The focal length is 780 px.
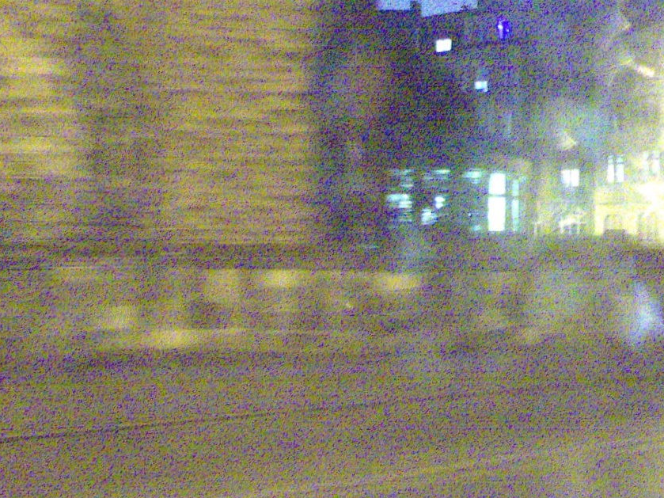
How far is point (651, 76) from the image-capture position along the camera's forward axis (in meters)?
48.2

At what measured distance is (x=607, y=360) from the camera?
8.43 meters

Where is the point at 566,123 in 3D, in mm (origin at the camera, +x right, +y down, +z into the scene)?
(17609, -9141, 56628)

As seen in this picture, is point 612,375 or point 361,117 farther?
point 361,117

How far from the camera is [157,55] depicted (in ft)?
42.1

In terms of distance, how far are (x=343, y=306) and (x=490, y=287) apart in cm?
185

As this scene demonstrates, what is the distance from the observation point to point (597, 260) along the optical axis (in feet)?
33.4

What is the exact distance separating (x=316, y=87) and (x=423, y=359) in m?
6.74

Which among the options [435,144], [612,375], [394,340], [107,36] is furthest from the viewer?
[435,144]

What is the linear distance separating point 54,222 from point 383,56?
8758 millimetres

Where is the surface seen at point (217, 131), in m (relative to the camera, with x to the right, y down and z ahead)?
(-1.72, -1.77, 12.73)

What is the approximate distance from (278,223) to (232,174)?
1016 mm

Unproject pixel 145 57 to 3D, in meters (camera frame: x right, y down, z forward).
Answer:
(-2.78, -2.84, 12.75)

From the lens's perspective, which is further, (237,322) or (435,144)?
(435,144)

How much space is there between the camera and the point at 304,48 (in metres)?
12.7

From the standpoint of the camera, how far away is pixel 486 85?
59.2 metres

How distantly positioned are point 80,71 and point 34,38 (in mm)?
840

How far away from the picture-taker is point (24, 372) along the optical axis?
26.7ft

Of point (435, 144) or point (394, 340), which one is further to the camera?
point (435, 144)

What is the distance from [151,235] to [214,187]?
1.17m

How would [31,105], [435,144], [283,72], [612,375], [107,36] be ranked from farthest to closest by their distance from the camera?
1. [435,144]
2. [283,72]
3. [107,36]
4. [31,105]
5. [612,375]

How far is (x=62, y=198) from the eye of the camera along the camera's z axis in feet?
33.3

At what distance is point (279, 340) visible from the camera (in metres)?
9.33
